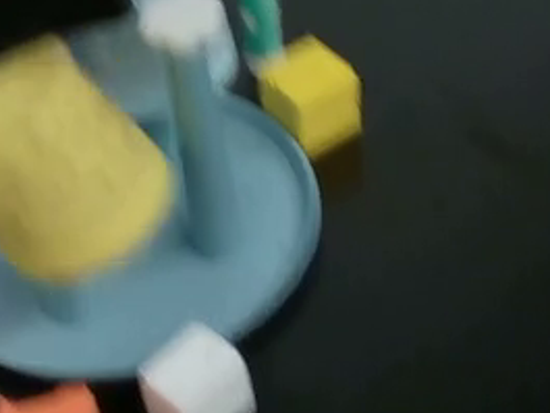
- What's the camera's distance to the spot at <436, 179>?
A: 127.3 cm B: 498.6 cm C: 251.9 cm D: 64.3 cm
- D
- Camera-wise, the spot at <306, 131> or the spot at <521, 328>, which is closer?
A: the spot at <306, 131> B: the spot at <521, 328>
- B
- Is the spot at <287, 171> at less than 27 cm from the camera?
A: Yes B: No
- B
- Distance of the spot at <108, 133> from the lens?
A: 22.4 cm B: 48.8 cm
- B
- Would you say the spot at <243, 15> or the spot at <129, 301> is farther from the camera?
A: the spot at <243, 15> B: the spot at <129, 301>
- A
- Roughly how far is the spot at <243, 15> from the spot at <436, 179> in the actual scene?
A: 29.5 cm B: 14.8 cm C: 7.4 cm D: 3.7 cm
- B
